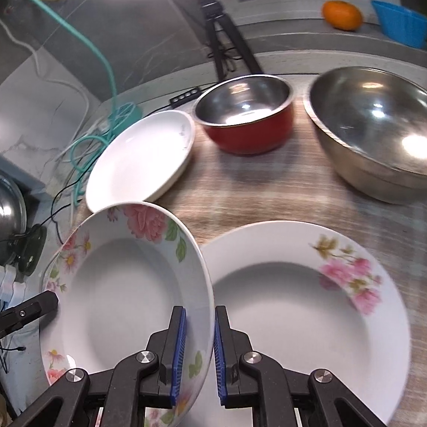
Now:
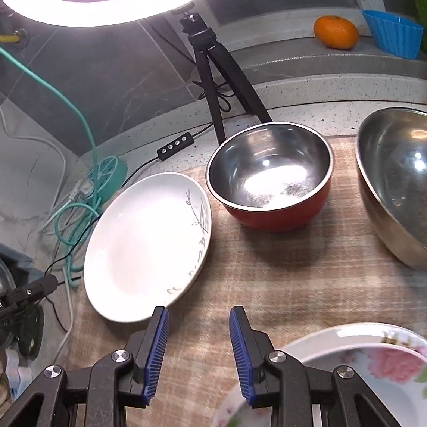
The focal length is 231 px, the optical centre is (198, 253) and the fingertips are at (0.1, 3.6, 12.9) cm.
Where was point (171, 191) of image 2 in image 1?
[170, 125]
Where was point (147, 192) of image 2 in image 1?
[151, 125]
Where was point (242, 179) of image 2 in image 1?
[224, 116]
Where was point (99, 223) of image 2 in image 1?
[107, 147]
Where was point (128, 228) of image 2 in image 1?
[130, 152]
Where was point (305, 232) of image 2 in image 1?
[269, 158]
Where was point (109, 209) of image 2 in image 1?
[118, 137]
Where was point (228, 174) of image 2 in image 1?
[213, 111]
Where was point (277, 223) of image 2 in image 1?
[239, 141]
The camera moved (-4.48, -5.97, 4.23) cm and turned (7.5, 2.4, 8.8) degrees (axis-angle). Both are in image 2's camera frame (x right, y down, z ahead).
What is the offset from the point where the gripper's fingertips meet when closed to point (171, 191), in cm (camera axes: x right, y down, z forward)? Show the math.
In image 1: (170, 125)
Lens distortion: too large to triangulate
Depth ≈ 27.1 cm
Right of the camera ≈ -3.3 cm
Down from the camera ≈ -7.5 cm
From the fingertips = (right, down, depth) - fingertips = (-3.3, -7.5, 27.1) - (0.1, 3.6, 12.9) = (-3.4, -11.1, 14.2) cm
Between the fingers? no
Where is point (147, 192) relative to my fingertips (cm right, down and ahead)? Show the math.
In image 1: (151, 125)
Lens distortion: too large to triangulate
Depth ≈ 28.4 cm
Right of the camera ≈ -6.5 cm
Down from the camera ≈ -7.8 cm
From the fingertips = (right, down, depth) - fingertips = (-6.5, -7.8, 28.4) - (0.1, 3.6, 12.9) = (-6.6, -11.4, 15.5) cm
Between the fingers? no
